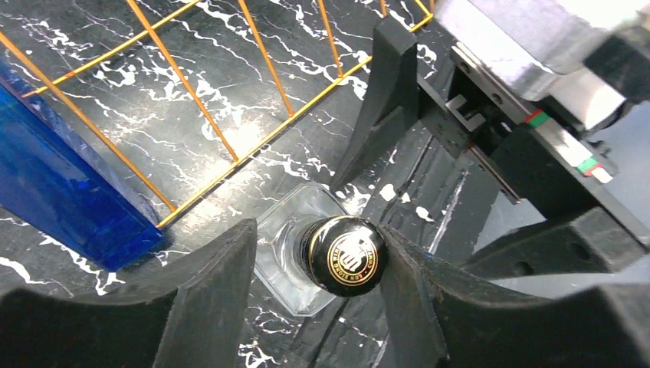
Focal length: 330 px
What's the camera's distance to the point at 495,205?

about 44.9 cm

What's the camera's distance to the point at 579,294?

about 3.7 cm

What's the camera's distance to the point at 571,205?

about 13.0 cm

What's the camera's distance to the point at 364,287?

about 11.1 cm

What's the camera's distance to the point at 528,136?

about 12.7 cm

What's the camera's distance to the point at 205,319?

about 8.2 cm

